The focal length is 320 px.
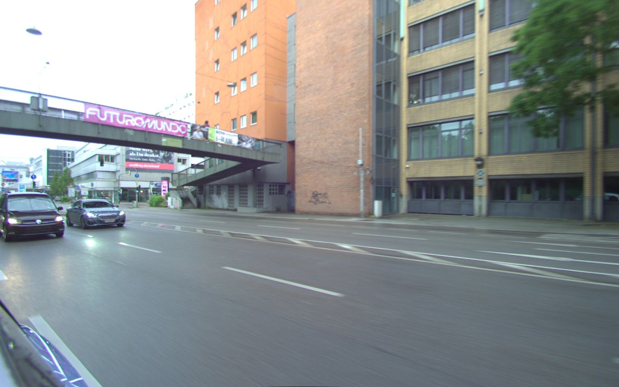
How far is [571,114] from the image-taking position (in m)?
16.0

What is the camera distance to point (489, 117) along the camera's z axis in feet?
73.4

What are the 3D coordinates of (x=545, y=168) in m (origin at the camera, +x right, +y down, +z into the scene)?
(14.96, -1.43, 19.94)

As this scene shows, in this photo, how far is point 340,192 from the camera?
24680 mm

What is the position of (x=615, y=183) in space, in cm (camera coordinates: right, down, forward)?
(2192, -59, 2266)

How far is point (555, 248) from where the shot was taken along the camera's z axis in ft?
28.9

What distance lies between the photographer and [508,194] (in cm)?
2200

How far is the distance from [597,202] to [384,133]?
13163 mm

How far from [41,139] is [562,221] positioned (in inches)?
1175

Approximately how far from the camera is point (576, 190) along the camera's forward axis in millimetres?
19601

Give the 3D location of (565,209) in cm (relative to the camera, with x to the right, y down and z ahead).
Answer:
(1586, 103, 1953)

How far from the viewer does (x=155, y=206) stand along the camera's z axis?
49.1 metres

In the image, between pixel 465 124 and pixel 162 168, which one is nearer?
pixel 465 124

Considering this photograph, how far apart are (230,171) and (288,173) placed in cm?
601

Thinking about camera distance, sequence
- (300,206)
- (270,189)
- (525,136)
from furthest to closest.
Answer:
1. (270,189)
2. (300,206)
3. (525,136)

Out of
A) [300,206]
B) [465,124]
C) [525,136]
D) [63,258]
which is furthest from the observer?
[300,206]

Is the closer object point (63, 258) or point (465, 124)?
point (63, 258)

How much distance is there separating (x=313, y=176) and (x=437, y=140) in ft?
33.2

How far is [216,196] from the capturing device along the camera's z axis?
40412 mm

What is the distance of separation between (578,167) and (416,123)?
34.9 feet

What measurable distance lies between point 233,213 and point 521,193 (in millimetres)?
26053

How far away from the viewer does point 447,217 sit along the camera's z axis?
75.7 ft

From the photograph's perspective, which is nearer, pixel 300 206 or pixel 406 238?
pixel 406 238
